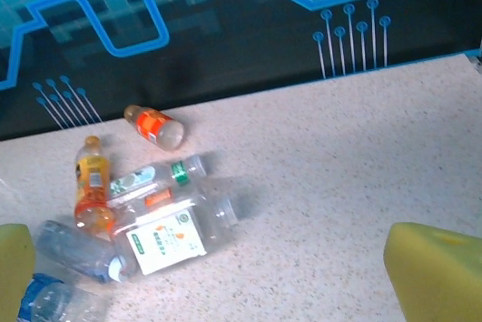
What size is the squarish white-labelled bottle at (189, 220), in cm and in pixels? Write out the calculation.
Actual size: about 15.7 cm
Opposite edges: (117, 245), (231, 206)
Size in pixels = sqrt((231 - 117)^2 + (245 - 206)^2) = 120 px
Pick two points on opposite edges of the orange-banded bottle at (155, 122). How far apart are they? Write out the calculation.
Actual size: about 5.7 cm
Opposite edges: (147, 139), (161, 112)
Size in pixels = sqrt((161 - 147)^2 + (139 - 112)^2) = 30 px
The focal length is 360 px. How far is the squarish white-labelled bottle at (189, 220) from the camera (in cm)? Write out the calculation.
Depth = focal length * actual size / size in pixels = 360 * 15.7 / 120 = 47.1 cm
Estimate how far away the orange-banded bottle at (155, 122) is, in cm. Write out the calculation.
Depth = focal length * actual size / size in pixels = 360 * 5.7 / 30 = 68.4 cm
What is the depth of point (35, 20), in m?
0.67
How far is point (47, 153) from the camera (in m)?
0.80
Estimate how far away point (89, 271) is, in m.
0.50
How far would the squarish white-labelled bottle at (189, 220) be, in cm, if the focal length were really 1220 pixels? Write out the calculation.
Depth = focal length * actual size / size in pixels = 1220 * 15.7 / 120 = 159.6 cm
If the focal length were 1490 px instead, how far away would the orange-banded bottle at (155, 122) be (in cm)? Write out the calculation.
Depth = focal length * actual size / size in pixels = 1490 * 5.7 / 30 = 283.1 cm
